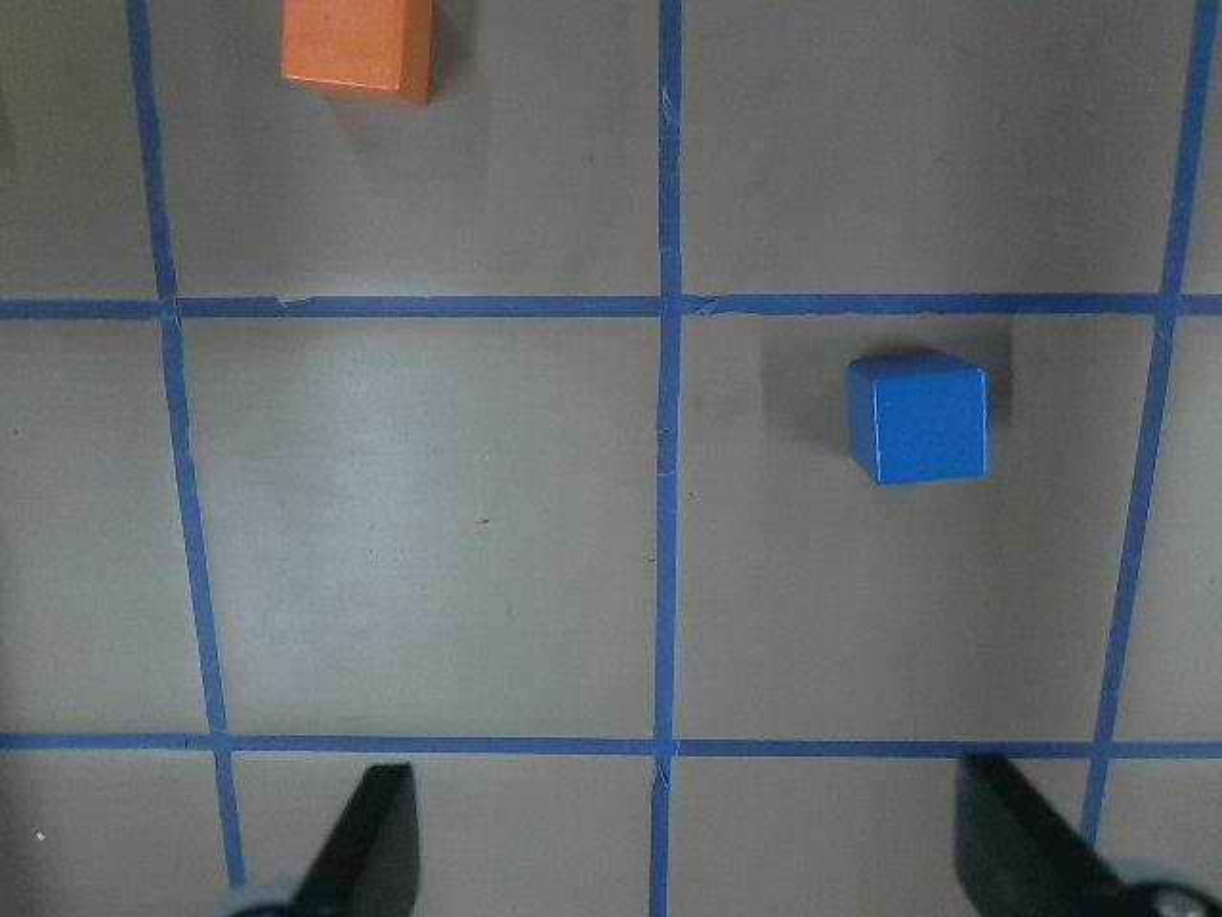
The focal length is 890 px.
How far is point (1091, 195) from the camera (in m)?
0.410
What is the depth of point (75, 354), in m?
0.441
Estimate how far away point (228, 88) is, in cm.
40.7
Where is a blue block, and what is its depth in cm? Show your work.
Location: (919, 405)
Edges: (850, 421), (985, 416)
Size in the image = √((985 − 850)² + (421 − 416)²) = 135 px
Actual size ≈ 6.0 cm
Depth = focal length × actual size / size in the image = 890 × 6.0 / 135 = 39.6 cm
